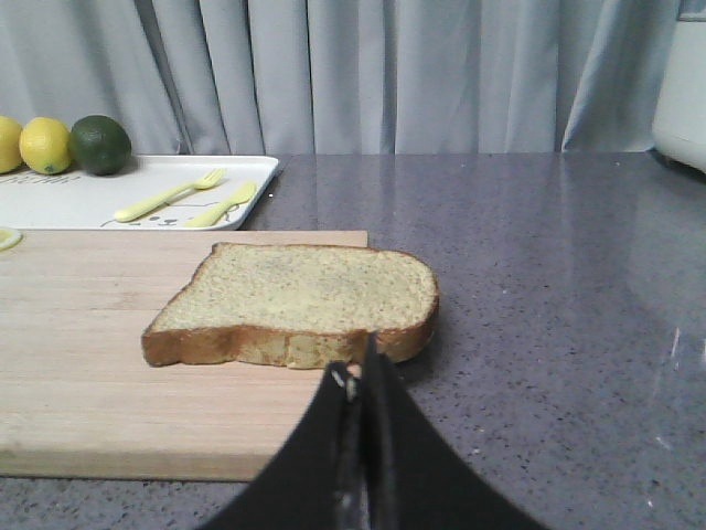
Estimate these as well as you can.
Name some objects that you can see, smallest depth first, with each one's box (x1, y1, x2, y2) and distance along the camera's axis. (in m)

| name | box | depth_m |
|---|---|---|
| wooden cutting board | [0, 231, 367, 480] | 0.244 |
| bread slice | [141, 243, 438, 369] | 0.281 |
| yellow plastic fork | [114, 168, 226, 222] | 0.512 |
| yellow plastic fork | [184, 181, 257, 227] | 0.561 |
| white tray | [0, 156, 278, 230] | 0.565 |
| yellow lemon | [20, 117, 72, 174] | 0.637 |

